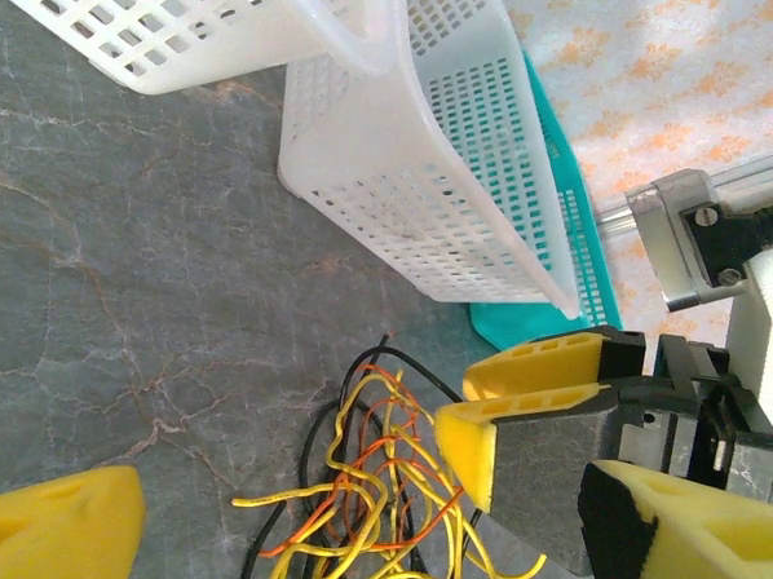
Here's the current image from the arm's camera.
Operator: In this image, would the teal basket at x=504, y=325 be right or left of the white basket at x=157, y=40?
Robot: Right.
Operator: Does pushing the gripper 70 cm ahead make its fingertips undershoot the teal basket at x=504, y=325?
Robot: Nope.
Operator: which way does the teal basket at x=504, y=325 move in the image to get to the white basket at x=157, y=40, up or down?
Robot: Up.
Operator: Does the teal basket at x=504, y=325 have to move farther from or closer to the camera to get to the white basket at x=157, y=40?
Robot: Closer.
